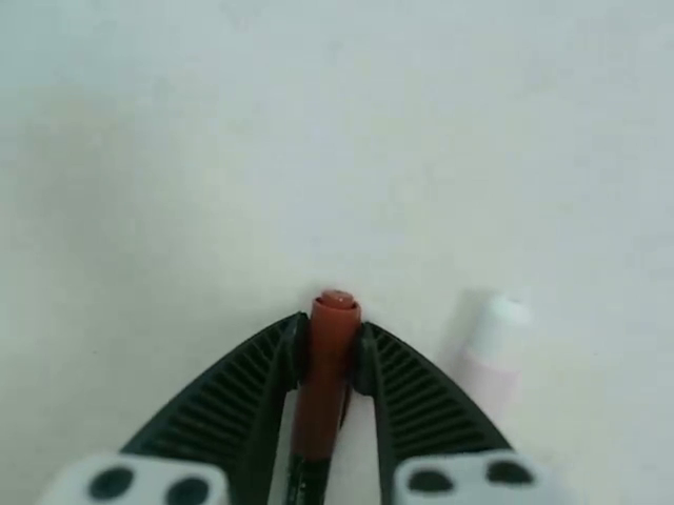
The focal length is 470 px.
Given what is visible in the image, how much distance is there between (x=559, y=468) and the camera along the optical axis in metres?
0.15

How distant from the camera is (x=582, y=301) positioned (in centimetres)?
13.5

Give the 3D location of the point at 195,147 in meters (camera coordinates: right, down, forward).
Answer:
(-0.041, -0.029, 0.130)

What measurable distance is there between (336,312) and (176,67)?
3.12 inches

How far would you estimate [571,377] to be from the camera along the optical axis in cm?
13.9

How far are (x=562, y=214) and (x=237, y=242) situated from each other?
0.09 m

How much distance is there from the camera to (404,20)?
123 mm

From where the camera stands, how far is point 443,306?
0.14 m

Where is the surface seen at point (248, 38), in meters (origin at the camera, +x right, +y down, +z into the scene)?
(-0.026, -0.057, 0.127)

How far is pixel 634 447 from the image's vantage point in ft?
0.47

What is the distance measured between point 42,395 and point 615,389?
0.18 meters

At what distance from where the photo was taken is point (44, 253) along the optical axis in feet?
0.47

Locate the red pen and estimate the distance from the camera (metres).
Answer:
(334,317), 0.127 metres

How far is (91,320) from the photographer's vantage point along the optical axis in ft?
0.48

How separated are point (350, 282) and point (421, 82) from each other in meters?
0.06
